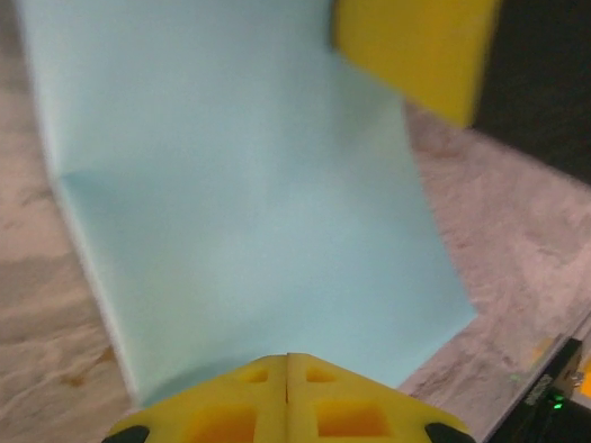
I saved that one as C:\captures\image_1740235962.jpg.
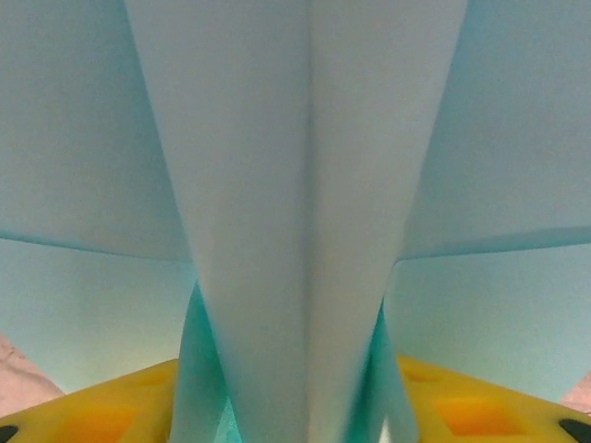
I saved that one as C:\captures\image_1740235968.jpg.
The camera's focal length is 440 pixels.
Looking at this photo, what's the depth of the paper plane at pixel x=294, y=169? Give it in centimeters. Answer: 7.6 cm
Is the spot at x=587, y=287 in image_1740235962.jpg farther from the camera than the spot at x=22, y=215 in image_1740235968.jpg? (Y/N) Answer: Y
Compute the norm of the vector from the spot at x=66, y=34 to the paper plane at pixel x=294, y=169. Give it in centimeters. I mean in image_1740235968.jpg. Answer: 4.6 cm
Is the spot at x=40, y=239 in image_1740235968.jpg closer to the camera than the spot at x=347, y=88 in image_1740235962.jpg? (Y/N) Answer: Y
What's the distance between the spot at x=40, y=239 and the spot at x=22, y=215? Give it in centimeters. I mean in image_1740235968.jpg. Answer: 0.6 cm
